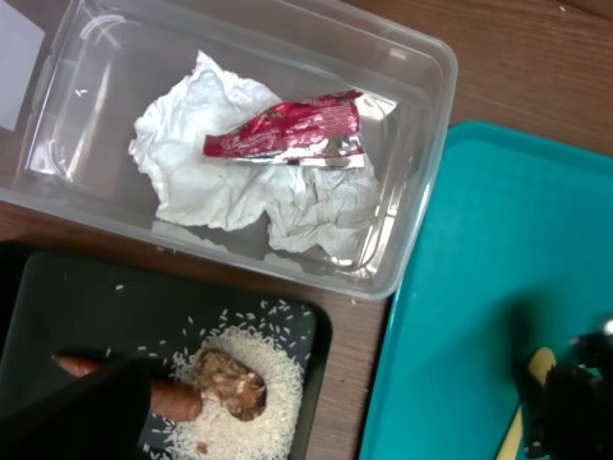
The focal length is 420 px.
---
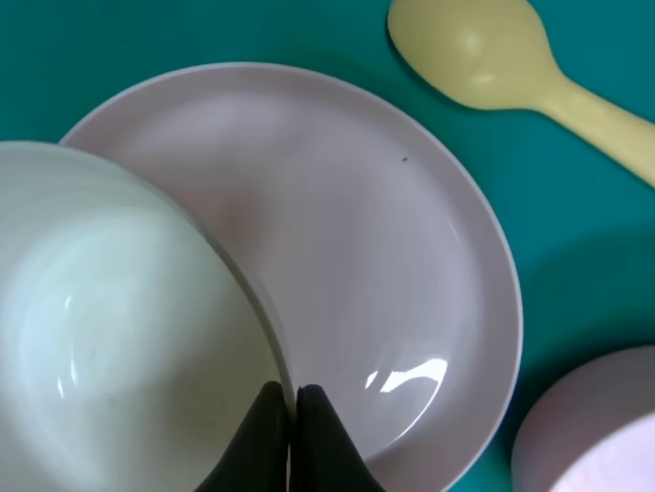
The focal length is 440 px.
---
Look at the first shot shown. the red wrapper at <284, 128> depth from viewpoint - 32.5 cm
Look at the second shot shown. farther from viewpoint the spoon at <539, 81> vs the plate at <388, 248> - The plate
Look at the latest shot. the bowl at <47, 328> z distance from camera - 12.2 cm
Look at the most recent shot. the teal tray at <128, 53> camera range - 15.6 cm
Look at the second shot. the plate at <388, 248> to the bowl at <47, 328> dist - 11.5 cm
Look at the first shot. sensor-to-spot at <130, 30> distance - 37.0 cm
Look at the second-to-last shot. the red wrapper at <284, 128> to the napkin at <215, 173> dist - 6.8 cm
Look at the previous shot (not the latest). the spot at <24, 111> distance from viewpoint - 34.9 cm
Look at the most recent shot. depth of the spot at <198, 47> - 15.4 cm
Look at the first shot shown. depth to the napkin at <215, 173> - 34.6 cm
